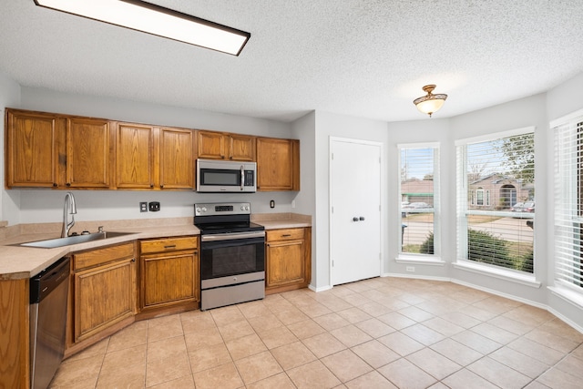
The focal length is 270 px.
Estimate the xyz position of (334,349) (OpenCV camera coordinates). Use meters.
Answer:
(0.37, 1.34, 2.31)

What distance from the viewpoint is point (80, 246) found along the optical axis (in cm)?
225

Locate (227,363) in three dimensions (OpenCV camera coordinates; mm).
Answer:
(-514, 1348, 2137)

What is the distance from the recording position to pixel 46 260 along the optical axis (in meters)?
1.75

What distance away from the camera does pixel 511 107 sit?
3385 millimetres

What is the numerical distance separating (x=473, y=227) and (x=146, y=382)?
4.29 meters

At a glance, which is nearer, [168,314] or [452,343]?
[452,343]

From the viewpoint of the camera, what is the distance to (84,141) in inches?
112

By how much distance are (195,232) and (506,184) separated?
4.01 metres

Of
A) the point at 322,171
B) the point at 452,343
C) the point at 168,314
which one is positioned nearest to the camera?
the point at 452,343

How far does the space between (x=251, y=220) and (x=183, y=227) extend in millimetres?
1019

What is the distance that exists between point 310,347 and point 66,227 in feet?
8.45

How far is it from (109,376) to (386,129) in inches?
175

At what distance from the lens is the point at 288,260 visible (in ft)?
12.0

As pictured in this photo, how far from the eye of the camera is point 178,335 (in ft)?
8.38

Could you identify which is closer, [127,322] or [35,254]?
[35,254]

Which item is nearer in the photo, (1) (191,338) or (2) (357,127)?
(1) (191,338)

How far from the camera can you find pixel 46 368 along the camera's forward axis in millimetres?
1744

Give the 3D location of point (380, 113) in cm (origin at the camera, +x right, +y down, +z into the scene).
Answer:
(129, -118, 388)

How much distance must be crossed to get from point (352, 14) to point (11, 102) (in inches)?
132

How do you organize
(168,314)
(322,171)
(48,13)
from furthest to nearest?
(322,171), (168,314), (48,13)

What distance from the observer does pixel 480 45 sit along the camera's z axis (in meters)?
2.08

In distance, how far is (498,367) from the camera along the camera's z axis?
2066mm
